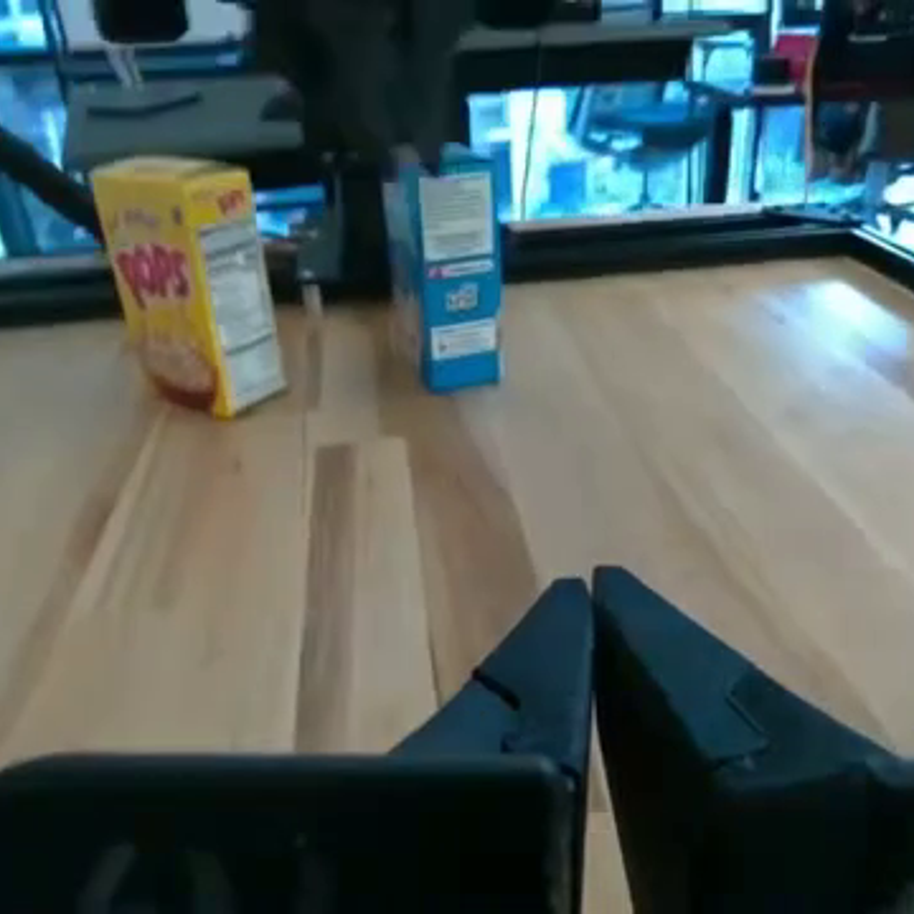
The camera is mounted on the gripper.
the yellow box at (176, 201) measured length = 13 cm
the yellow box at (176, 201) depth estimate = 39 cm
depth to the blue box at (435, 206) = 41 cm
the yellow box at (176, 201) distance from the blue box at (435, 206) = 12 cm
